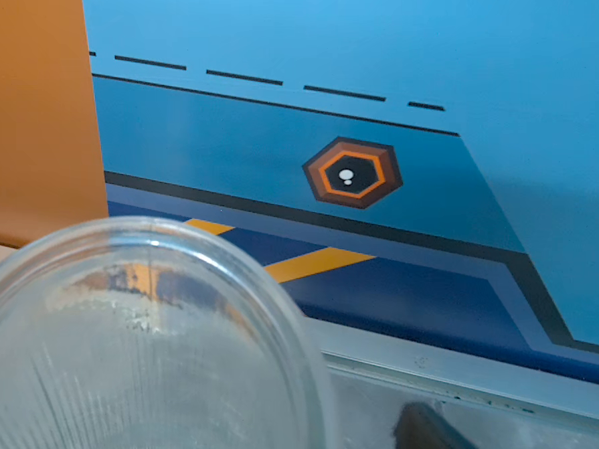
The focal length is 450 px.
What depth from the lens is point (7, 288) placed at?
0.073 m

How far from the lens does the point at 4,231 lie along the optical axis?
297 mm

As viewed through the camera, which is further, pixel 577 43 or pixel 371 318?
pixel 371 318

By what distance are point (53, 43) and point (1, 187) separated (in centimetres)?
12.7

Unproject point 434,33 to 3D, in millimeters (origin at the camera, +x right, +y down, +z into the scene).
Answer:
(49, -70, 188)

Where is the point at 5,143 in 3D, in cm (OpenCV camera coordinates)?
(-17.4, -4.4, 23.2)

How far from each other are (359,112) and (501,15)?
0.061 meters

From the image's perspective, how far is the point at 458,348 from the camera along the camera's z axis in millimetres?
355

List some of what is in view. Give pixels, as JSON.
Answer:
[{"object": "vase", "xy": [108, 406]}]

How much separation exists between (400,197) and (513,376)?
149mm

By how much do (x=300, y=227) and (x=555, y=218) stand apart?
0.119 meters

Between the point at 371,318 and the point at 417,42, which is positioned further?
the point at 371,318

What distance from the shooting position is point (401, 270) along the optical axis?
0.298 metres

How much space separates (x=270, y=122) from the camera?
219 mm

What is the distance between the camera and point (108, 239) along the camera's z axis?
0.271 ft

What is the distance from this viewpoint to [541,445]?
12.11 inches

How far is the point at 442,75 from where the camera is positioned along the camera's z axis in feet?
0.661

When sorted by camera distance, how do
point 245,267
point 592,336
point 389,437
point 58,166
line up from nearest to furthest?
point 245,267
point 58,166
point 389,437
point 592,336
